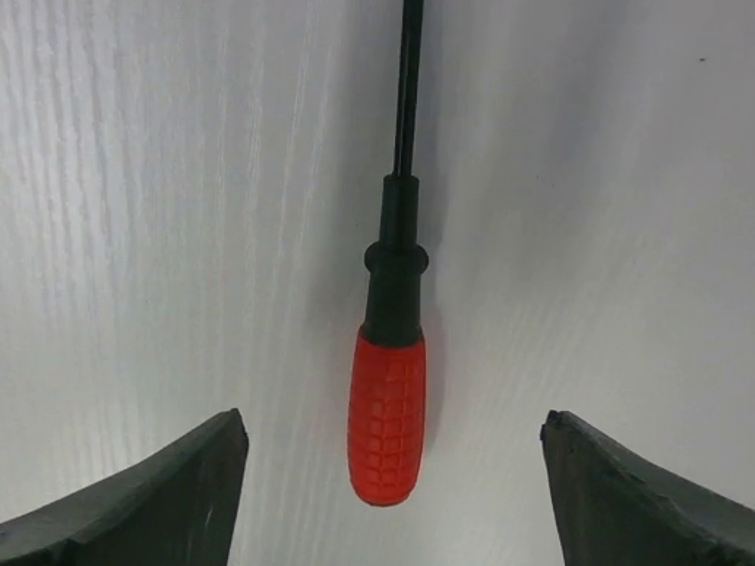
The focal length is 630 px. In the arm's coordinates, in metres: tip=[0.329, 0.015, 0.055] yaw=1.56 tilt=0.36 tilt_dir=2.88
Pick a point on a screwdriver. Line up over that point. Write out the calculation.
Screwdriver: at (388, 361)
Spot straight below the gripper: (385, 364)
Error right in the picture ~ 0.001 m
Error up in the picture ~ 0.001 m
Picture right, in the arm's axes = (cos(yaw), sin(yaw)) = (cos(1.56), sin(1.56)) = (0.011, 1.000)
Picture up, in the arm's axes = (-sin(yaw), cos(yaw)) = (-1.000, 0.011)
Move = error right * picture right + error up * picture up = 0.001 * (0.011, 1.000) + 0.001 * (-1.000, 0.011) = (-0.001, 0.001) m
Target = tip + move = (0.329, 0.015) + (-0.001, 0.001) = (0.328, 0.016) m
Distance to move = sqrt((-0.001)**2 + 0.001**2) = 0.001 m
Lined up before moving (within 0.02 m)? 0.001 < 0.02, so yes
